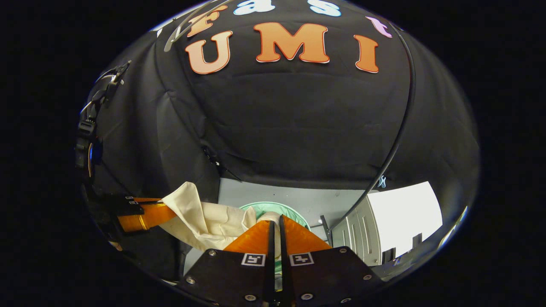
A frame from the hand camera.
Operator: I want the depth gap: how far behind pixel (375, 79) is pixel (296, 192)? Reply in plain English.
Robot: Pixel (296, 192) is farther by 69.8 cm.
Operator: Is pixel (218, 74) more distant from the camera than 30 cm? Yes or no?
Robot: Yes.
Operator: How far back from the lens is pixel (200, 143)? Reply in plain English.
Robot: The depth is 89.8 cm.
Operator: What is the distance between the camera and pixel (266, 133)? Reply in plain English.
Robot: I'd say 80.8 cm.
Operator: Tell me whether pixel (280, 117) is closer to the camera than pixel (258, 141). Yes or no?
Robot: Yes.
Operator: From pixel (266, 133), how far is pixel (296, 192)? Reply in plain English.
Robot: That's roughly 67.9 cm.
